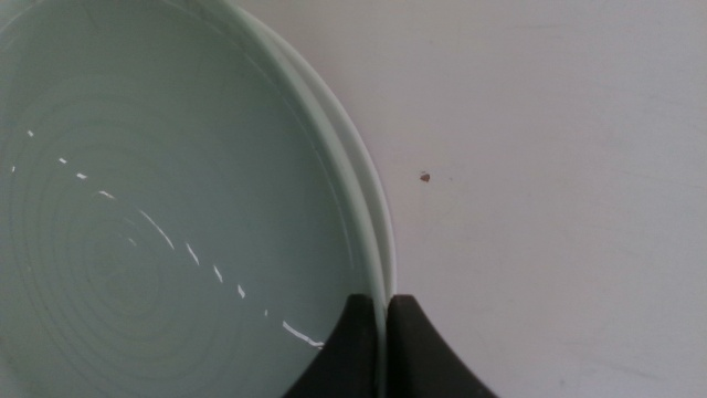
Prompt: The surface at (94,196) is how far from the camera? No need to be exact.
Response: 16 cm

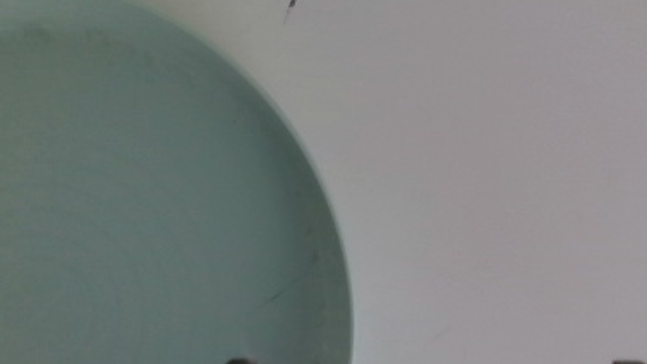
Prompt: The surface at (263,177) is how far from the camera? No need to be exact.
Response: 23 cm

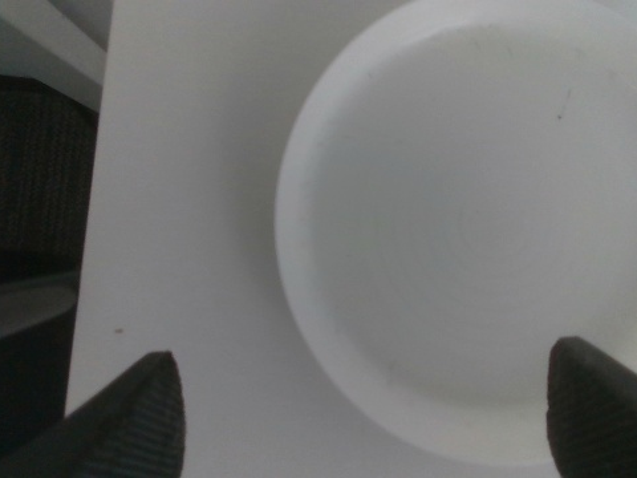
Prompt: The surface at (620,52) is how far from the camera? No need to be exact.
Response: 26 cm

